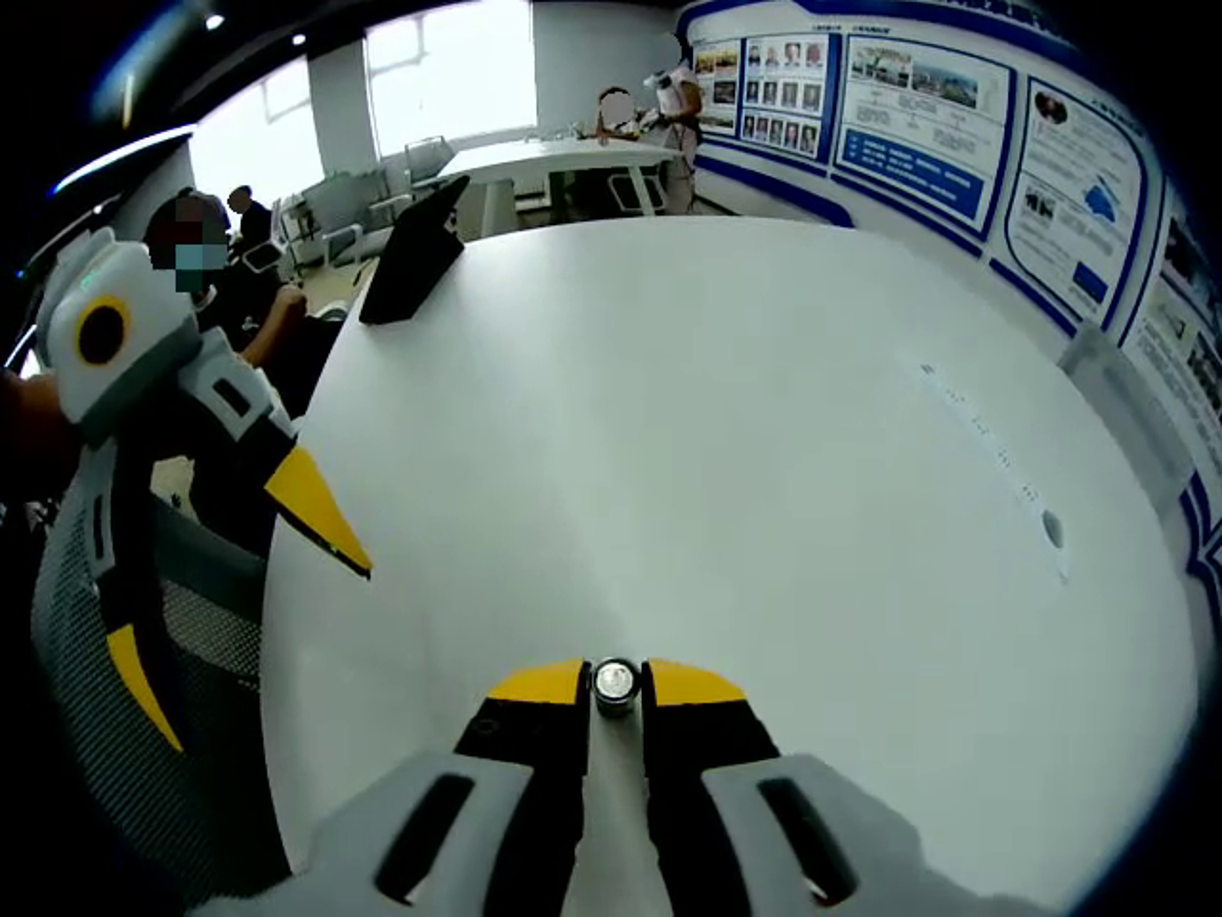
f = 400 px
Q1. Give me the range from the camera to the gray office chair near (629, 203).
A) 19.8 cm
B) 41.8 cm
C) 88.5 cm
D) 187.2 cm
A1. D

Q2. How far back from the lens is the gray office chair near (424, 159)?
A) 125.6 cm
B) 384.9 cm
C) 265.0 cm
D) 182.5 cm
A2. C

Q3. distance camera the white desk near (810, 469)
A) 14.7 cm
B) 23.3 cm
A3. B

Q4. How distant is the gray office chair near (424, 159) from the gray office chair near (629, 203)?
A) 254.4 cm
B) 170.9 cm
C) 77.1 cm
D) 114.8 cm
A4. A

